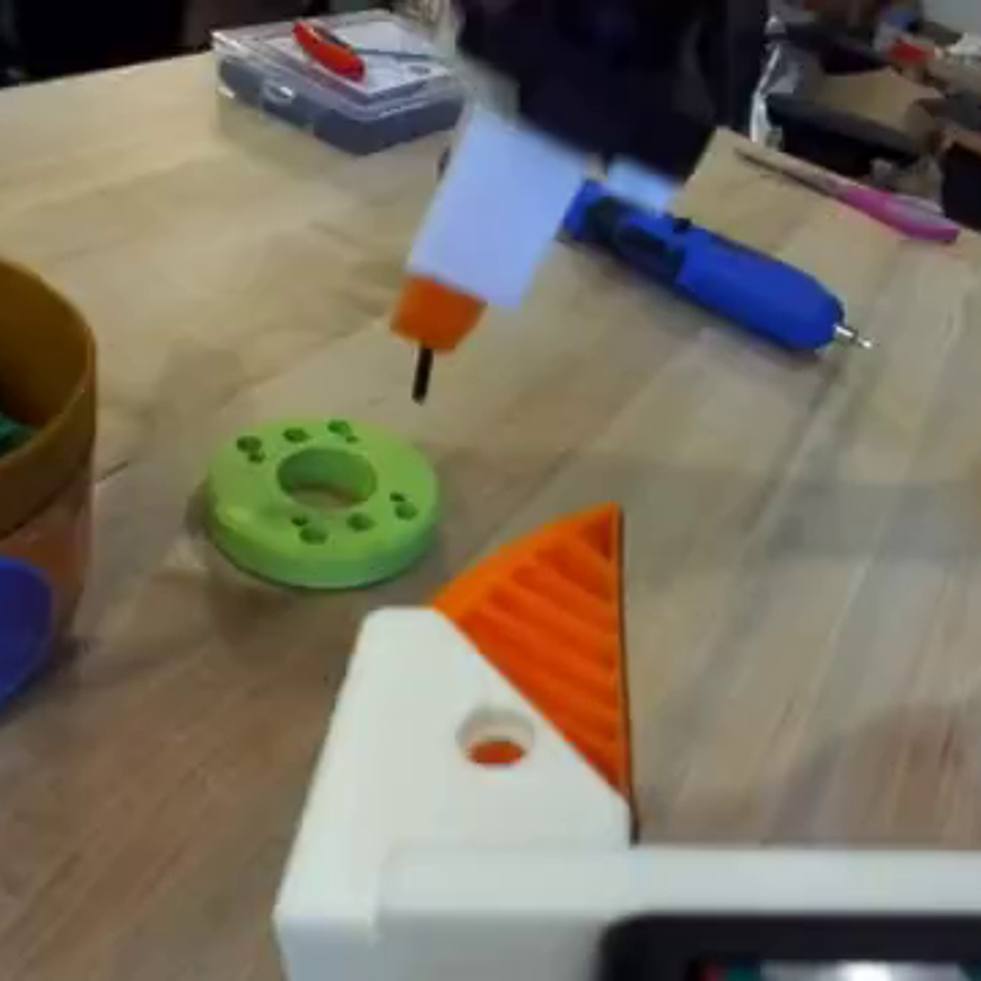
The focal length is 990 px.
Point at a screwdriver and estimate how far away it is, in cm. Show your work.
Pixel: (698, 260)
Edge pixels: (698, 306), (731, 240)
Apparent size = sqrt((731 - 698)**2 + (306 - 240)**2) = 74 px
Real size ~ 4.5 cm
Depth = focal length * real size / apparent size = 990 * 4.5 / 74 = 60.2 cm
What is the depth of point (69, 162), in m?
0.571
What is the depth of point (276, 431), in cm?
40.2
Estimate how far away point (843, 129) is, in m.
1.420
